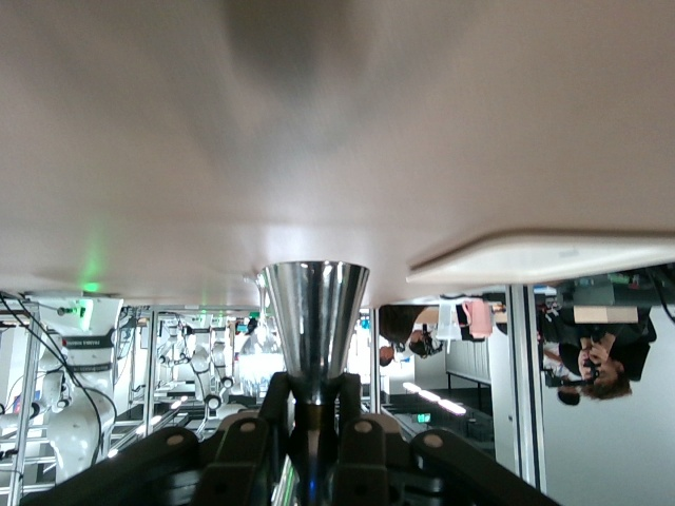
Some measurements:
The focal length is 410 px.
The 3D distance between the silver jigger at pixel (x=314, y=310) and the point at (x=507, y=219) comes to 22.7 centimeters.
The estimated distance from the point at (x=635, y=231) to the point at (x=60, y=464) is 130.3 centimeters.
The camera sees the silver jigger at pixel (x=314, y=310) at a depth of 14.3 centimeters.
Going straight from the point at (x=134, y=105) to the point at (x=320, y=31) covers 7.9 centimeters.
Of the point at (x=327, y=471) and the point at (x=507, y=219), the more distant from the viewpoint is the point at (x=507, y=219).
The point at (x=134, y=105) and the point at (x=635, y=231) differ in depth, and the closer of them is the point at (x=134, y=105).
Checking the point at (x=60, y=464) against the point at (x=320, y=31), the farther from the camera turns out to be the point at (x=60, y=464).
